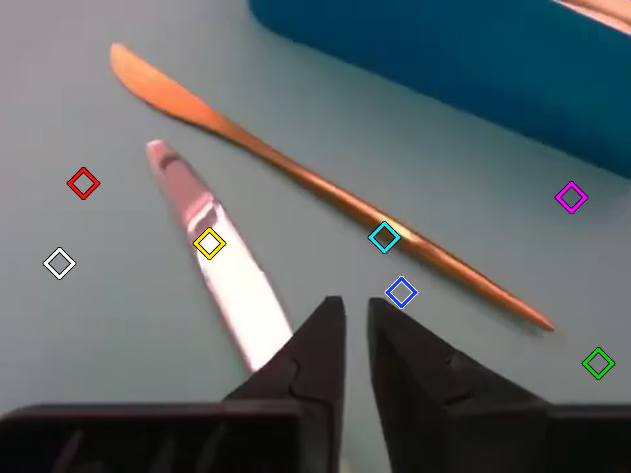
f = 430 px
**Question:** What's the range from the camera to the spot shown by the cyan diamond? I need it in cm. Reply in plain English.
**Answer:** The camera sees the spot shown by the cyan diamond at a depth of 17.6 centimetres.

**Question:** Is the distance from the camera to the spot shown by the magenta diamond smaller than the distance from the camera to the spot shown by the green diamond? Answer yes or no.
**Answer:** no

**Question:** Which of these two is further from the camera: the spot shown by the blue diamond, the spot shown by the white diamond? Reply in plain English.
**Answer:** Of the spot shown by the blue diamond and the spot shown by the white diamond, the more distant from the viewpoint is the spot shown by the blue diamond.

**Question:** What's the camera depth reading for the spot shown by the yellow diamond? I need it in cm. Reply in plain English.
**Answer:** The distance from the camera to the spot shown by the yellow diamond is 15.7 centimetres.

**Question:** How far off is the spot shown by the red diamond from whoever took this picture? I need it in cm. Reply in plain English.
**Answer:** The spot shown by the red diamond sits 15.5 centimetres from the camera.

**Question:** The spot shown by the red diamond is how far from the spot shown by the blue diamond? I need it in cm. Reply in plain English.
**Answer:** From the spot shown by the blue diamond to the spot shown by the red diamond it is 12.7 centimetres.

